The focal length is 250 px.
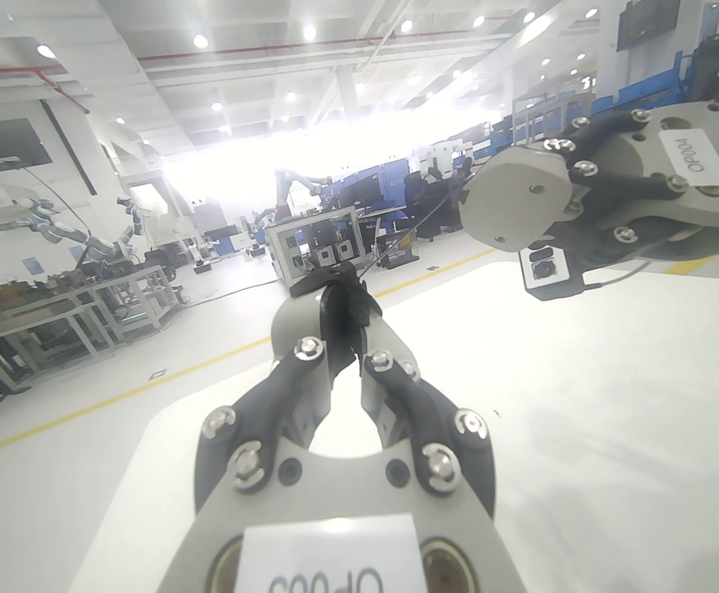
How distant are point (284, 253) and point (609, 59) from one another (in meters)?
6.996

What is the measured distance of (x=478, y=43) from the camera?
575.1 centimetres

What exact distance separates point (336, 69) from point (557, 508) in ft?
25.420

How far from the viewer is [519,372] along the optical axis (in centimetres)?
36.6

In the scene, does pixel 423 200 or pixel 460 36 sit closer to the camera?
pixel 423 200

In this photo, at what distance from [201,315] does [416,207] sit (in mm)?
3838

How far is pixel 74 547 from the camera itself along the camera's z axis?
0.994m

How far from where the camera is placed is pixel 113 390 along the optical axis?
7.172 feet

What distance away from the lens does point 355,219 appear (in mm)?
3546

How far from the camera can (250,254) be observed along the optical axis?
6.671 meters

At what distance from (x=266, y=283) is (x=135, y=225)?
2177mm

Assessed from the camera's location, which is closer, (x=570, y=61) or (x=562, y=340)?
(x=562, y=340)

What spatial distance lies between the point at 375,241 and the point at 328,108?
200.37 inches

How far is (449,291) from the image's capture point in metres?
0.688

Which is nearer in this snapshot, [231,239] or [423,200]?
[423,200]

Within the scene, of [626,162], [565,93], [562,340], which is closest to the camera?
[626,162]

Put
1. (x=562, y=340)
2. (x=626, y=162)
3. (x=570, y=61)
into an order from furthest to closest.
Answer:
1. (x=570, y=61)
2. (x=562, y=340)
3. (x=626, y=162)

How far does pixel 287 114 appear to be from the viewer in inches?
254.46

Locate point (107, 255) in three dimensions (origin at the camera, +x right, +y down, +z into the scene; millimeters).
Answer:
(-3009, -499, 3150)

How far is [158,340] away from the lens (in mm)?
3167

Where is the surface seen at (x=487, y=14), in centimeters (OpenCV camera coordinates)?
(300.2, -592.4, 527.7)

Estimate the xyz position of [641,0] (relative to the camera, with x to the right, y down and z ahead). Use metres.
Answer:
(4.842, -4.807, 4.075)

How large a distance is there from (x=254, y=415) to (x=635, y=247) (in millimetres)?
175
